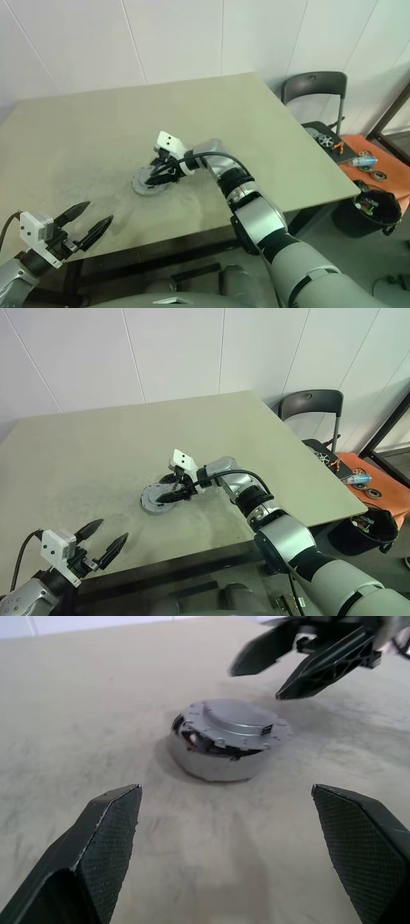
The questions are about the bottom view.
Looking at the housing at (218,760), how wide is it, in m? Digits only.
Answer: 0.094
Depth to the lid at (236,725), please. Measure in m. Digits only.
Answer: 0.185
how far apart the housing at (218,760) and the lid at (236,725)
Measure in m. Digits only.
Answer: 0.029
